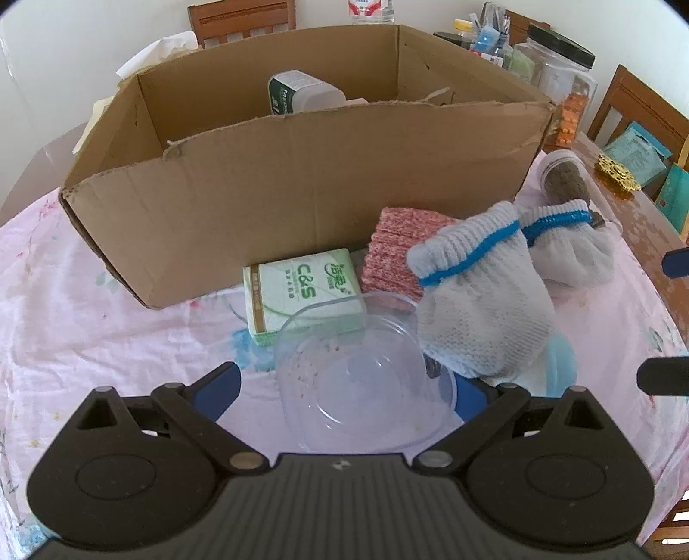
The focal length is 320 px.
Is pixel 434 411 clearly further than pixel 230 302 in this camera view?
No

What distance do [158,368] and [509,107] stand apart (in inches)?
10.05

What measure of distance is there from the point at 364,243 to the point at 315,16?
123.1cm

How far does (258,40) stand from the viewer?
9.25 inches

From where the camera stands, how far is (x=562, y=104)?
0.903 ft

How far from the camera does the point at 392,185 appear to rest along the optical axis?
16.8cm

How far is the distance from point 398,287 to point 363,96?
0.891 ft

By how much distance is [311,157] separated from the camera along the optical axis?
0.135 metres

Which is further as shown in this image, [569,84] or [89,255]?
[569,84]

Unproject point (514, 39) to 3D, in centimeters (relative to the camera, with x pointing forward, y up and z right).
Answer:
(90.7, 108.0, 75.1)

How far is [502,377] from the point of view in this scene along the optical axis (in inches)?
4.25

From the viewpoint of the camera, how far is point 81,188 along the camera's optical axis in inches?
4.00

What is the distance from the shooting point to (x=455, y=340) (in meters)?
0.106

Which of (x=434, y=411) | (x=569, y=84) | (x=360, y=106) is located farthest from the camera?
(x=569, y=84)

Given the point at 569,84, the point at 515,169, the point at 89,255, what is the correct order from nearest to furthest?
the point at 515,169 → the point at 89,255 → the point at 569,84

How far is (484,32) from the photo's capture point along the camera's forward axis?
306 millimetres

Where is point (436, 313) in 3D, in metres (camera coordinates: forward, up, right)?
(0.113, -0.009, 0.035)

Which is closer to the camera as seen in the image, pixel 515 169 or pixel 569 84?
pixel 515 169

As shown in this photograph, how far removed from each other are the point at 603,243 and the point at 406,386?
0.166 meters

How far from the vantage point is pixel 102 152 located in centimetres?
14.4

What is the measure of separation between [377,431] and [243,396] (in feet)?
0.240

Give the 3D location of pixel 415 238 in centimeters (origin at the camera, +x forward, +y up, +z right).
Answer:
(17.0, 2.8, 4.1)

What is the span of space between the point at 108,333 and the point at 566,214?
1.060 feet
